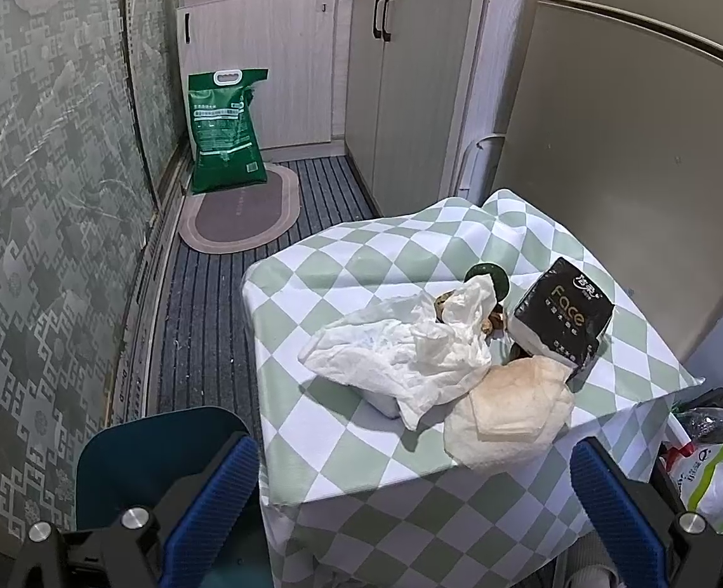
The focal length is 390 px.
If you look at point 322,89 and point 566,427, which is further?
point 322,89

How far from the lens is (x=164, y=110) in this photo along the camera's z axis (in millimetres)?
1089

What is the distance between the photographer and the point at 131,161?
752 mm

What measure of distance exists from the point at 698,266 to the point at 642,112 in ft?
0.530

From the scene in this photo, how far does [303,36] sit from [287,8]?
0.401 feet

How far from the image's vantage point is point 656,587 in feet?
0.133

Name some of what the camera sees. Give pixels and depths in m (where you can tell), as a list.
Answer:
- blue stool (161, 466): 0.401 m
- trash bag (713, 472): 0.335 m
- green-and-white checked cloth (351, 453): 0.183 m
- fridge (669, 129): 0.252 m
- green round fruit (501, 280)
- crumpled white tissue (402, 352): 0.206 m

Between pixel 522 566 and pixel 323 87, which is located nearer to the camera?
pixel 522 566

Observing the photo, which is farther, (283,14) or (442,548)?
(283,14)

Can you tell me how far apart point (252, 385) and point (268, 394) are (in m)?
0.564

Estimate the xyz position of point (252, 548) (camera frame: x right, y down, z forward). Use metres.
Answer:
(-0.180, 0.381, 0.488)

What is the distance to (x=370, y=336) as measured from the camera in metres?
0.216

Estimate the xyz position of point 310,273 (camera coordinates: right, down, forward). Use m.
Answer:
(-0.037, -0.015, 0.278)

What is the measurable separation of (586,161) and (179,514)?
476 mm

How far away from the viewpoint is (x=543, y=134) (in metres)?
0.446

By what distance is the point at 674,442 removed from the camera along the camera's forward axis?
329mm

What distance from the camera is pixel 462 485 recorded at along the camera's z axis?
0.590 ft

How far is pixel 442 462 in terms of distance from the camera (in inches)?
6.86
